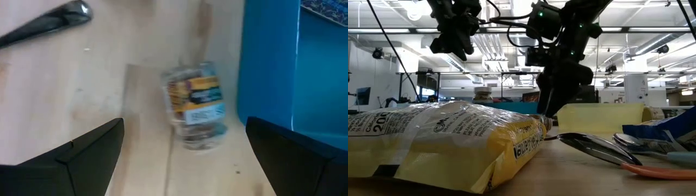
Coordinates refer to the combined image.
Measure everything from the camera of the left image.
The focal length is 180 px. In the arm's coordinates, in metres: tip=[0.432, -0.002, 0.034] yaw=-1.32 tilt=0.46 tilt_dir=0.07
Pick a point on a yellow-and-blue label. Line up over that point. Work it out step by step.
Yellow-and-blue label: pixel (196, 109)
Where the gripper would land: (189, 126)
Gap right in the picture ≈ 0.004 m
Gap up in the picture ≈ 0.010 m
Picture right, in the arm's axes = (cos(yaw), sin(yaw)) = (cos(-1.32), sin(-1.32)) = (0.248, -0.969)
Picture up, in the arm's axes = (-sin(yaw), cos(yaw)) = (0.969, 0.248)
Move = gap right × picture right + gap up × picture up = 0.004 × (0.248, -0.969) + 0.010 × (0.969, 0.248) = (0.011, -0.001) m
Target = tip + move = (0.432, -0.002) + (0.011, -0.001) = (0.443, -0.003) m
Length of the move = √(0.011² + (-0.001)²) = 0.011 m
Lined up before the move (within 0.02 m)? 0.011 < 0.02, so yes
